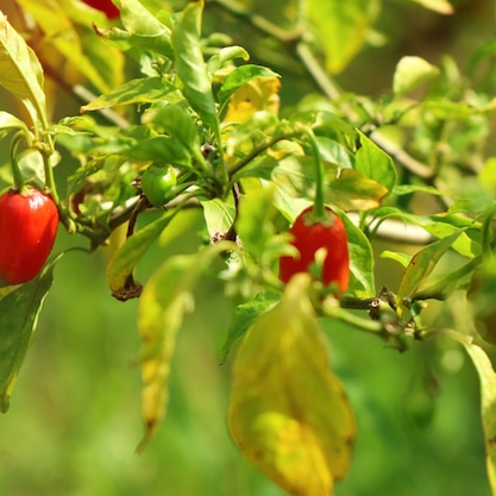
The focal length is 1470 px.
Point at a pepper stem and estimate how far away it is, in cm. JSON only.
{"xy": [319, 180], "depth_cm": 42.8}
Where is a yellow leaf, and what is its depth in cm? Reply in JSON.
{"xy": [253, 99], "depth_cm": 54.0}
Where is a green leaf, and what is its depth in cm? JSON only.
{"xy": [167, 325], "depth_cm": 36.5}
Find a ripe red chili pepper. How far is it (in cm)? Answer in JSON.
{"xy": [19, 236], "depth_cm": 47.0}
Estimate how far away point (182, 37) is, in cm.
43.3
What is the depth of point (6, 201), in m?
0.473
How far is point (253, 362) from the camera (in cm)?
38.2
